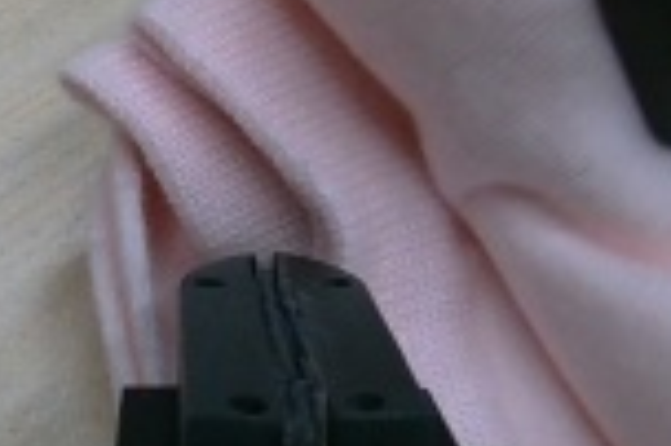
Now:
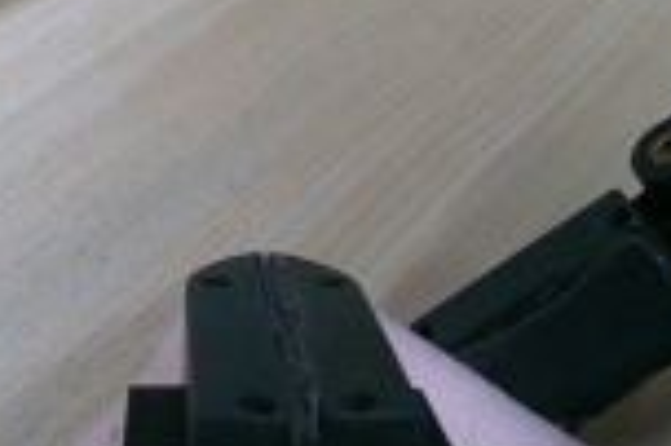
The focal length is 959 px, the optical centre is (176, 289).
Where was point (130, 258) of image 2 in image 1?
[76, 34]
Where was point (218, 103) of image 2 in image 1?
out of view
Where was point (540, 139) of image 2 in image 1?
out of view
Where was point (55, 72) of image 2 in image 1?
out of view
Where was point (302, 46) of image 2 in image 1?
out of view
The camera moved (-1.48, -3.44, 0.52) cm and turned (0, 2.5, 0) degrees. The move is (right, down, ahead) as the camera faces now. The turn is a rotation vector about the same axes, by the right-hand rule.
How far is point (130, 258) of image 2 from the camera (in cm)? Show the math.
Same point in image 1: (76, 34)
Lens distortion: small
With the camera's turn undone = (76, 34) rotated by (0, -2.5, 0) degrees = (33, 33)
Disparity in y = 33 - 258 = -225 px
Pixels from centre = 33 - 289 = -256 px
Depth = (focal length * move down - pixels from centre * move ahead) / disparity = (959 * (-3.44) - (-256) * 0.52) / (-225) = (-3298.96 - (-133.12)) / (-225) = -3165.84 / (-225) = 14.1 cm
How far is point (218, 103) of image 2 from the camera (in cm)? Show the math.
Same point in image 1: out of view, so can't triangulate
Depth: about 15.9 cm
